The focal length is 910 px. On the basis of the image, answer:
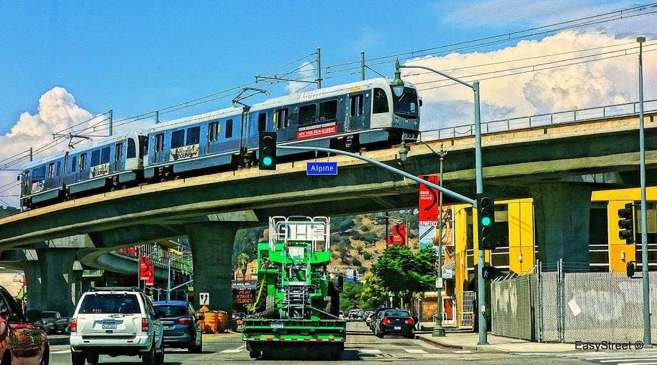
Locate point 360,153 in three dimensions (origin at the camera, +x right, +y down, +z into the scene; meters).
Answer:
(1.49, -1.34, 42.78)

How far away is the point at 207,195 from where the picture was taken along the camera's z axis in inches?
2034

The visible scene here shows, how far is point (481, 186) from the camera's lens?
99.0ft

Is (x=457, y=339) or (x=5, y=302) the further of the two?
(x=457, y=339)

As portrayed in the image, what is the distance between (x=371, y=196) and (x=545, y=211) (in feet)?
29.1

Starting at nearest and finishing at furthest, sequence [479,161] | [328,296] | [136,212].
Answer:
[328,296], [479,161], [136,212]

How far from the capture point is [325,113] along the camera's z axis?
44.3 metres

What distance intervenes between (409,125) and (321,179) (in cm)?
575

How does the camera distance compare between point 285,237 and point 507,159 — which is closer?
point 285,237

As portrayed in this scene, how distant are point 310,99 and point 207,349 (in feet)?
61.2

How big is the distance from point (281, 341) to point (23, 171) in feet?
171

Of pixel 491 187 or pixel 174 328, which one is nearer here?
pixel 174 328

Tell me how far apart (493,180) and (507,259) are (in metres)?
21.6

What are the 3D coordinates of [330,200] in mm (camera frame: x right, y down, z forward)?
(83, 918, 47469)

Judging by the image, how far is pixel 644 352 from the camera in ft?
80.7

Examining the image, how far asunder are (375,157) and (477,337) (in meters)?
9.33

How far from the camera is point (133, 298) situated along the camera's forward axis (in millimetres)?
19922

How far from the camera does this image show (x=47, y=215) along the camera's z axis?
2434 inches

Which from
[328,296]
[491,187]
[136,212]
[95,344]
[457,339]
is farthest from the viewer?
[136,212]

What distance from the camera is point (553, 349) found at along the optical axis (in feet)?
85.7

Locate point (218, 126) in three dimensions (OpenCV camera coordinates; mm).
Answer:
(-6169, -3148, 51125)

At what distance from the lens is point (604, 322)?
2956 cm

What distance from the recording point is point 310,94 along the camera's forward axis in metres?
45.6
